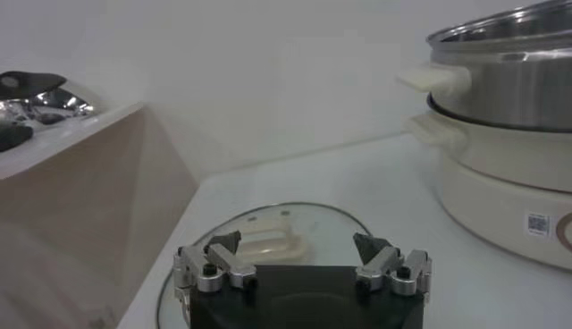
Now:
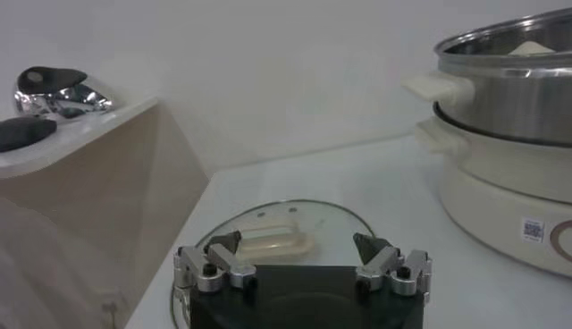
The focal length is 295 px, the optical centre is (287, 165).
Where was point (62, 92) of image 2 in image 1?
[39, 97]
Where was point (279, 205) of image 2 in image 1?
[271, 208]
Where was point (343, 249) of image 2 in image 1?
[339, 252]
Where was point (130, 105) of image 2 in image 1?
[113, 110]
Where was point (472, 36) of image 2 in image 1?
[464, 28]
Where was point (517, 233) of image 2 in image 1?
[521, 228]
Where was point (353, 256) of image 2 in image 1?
[352, 256]
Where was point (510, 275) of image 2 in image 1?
[515, 272]
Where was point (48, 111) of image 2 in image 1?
[26, 118]
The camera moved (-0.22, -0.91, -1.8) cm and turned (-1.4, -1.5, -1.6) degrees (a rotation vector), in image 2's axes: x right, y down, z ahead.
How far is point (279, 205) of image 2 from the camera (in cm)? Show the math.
Match in image 1: (271, 208)
Lens distortion: small
With the camera's turn undone = (271, 208) rotated by (1.4, 1.5, 1.6) degrees = (278, 200)
Parallax in y = 200 - 205 = -5 px, too small to triangulate
Depth by eye ≈ 50.5 cm
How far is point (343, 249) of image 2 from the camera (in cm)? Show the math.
Match in image 1: (339, 252)
Lens distortion: small
With the camera's turn undone = (339, 252) rotated by (1.4, 1.5, 1.6) degrees = (344, 246)
Parallax in y = 246 - 249 = -3 px, too small to triangulate
Depth by eye ≈ 38.7 cm
